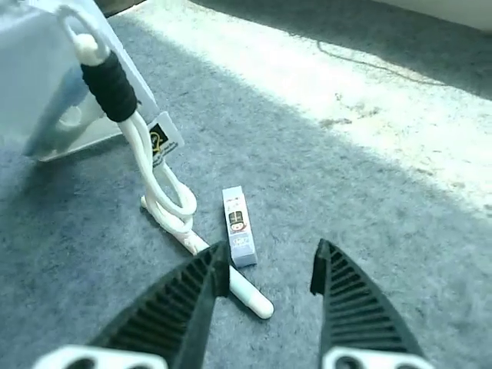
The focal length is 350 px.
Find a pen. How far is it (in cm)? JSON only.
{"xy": [242, 290], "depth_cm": 23.0}
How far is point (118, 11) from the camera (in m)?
0.573
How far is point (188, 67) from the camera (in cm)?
43.0
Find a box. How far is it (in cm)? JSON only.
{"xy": [239, 226], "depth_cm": 25.5}
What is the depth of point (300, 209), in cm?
27.4
